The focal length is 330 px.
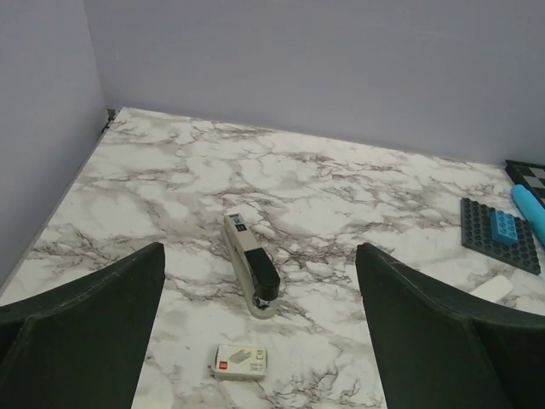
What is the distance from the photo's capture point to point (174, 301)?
0.411m

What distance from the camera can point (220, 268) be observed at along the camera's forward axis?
453 mm

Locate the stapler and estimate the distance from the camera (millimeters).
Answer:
(251, 265), 400 millimeters

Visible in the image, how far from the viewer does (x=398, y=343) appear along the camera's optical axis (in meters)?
0.099

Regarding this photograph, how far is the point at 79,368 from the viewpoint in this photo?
0.083 m

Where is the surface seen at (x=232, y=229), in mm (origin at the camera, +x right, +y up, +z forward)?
(-57, -29, 455)

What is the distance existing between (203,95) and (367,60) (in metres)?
0.320

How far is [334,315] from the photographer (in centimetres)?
43.4

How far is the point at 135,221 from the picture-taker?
1.582 feet

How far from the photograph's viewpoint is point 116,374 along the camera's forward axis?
102 mm

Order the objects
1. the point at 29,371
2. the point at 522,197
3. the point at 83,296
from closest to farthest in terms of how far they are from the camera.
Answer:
the point at 29,371 → the point at 83,296 → the point at 522,197

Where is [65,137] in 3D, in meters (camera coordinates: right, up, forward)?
(-0.343, 0.116, 0.542)

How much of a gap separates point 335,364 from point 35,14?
58.2cm

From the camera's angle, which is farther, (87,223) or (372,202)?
(372,202)

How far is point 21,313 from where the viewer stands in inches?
2.89

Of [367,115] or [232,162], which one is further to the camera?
[367,115]

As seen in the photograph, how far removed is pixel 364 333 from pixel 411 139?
474 millimetres

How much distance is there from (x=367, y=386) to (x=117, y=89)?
2.180ft
